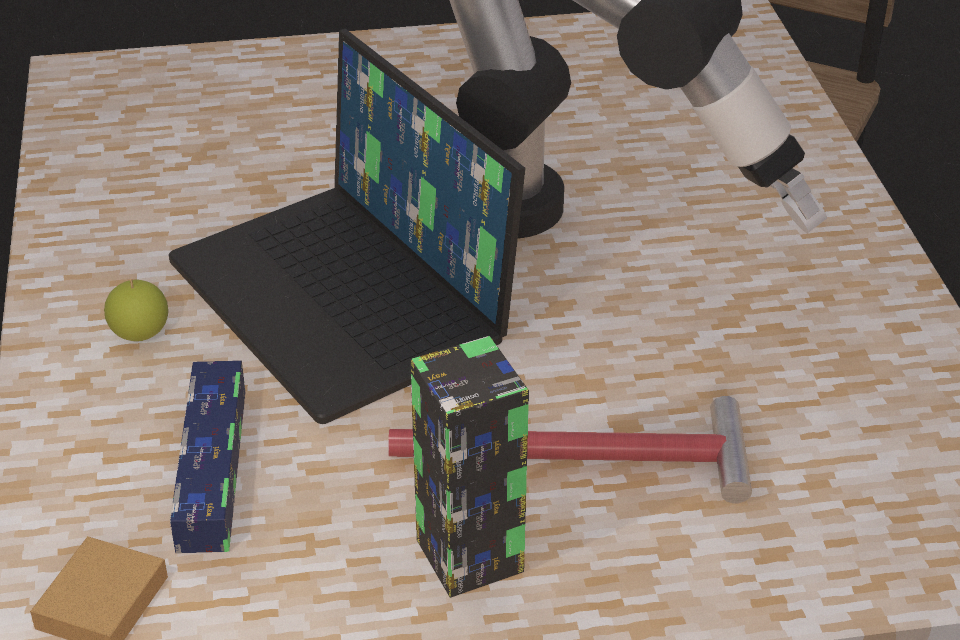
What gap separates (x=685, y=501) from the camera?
4.615ft

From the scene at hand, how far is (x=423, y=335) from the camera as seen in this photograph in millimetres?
1560

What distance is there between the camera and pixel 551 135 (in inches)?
73.12

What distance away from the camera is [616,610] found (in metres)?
1.312

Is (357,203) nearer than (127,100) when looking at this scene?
Yes

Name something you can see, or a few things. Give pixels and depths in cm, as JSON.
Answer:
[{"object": "box", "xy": [470, 464], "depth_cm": 123.4}]

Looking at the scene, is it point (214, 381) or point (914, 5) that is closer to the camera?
point (214, 381)

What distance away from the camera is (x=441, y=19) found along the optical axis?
144.03 inches

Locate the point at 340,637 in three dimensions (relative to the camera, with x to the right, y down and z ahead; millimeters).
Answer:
(-112, 254, 1290)

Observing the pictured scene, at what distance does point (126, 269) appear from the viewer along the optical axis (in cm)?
166.2

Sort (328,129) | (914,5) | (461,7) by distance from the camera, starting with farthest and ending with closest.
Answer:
1. (914,5)
2. (328,129)
3. (461,7)

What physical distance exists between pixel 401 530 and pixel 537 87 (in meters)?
0.490

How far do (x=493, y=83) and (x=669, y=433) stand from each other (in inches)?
15.82

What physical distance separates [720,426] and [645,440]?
0.235ft

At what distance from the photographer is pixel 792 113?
1894 millimetres

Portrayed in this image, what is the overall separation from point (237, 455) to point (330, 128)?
553mm

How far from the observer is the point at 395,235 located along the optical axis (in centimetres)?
167.5

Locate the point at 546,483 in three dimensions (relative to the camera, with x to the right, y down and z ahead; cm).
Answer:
(5.9, 14.5, 142.3)
